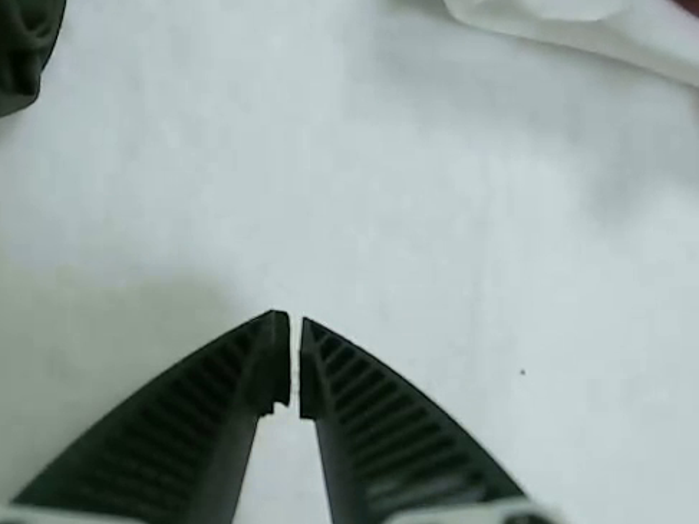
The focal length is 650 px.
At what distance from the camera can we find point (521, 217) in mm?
172

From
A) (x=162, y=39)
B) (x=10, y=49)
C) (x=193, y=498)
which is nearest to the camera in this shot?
(x=193, y=498)

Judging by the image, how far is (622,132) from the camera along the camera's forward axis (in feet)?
0.604

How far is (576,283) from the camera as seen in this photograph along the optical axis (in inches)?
6.81

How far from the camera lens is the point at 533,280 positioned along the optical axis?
0.170 metres

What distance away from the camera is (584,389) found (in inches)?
6.62

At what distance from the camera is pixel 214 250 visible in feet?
0.497

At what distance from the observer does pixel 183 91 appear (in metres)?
0.156

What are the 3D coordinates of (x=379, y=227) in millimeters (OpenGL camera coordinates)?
(8, 9, -163)

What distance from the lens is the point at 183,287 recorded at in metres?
0.148

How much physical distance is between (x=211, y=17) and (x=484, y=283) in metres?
0.096

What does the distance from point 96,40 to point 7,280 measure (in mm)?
60

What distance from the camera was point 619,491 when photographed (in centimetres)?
16.6

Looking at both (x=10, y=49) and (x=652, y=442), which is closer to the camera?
(x=10, y=49)

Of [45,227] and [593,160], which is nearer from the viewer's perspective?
[45,227]

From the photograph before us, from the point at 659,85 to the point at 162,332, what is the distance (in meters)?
0.154

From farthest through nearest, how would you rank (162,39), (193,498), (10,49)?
(162,39), (10,49), (193,498)

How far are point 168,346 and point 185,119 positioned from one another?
2.15 inches

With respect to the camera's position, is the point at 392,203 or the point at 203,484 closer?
the point at 203,484

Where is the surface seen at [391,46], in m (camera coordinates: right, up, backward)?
(0.011, 0.057, -0.172)

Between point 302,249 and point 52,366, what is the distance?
0.061m

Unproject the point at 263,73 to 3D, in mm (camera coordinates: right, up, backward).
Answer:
(-22, 48, -162)

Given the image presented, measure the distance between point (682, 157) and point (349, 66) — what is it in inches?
3.88
